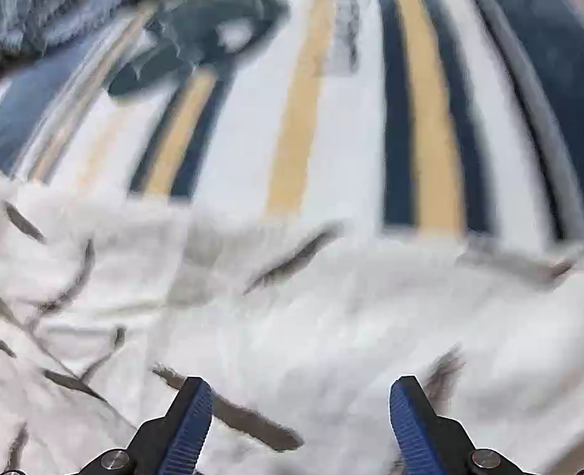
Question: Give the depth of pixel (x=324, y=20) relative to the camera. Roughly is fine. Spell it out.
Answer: two hundred thirty-eight millimetres

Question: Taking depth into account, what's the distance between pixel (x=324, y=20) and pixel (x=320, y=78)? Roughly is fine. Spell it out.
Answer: seventy-two millimetres

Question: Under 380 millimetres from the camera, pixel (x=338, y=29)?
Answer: yes

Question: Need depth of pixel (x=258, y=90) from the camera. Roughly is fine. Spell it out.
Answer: two hundred thirteen millimetres

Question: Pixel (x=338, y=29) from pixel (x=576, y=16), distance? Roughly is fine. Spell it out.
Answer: one hundred seventy-seven millimetres

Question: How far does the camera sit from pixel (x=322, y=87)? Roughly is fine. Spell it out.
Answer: one hundred ninety-eight millimetres

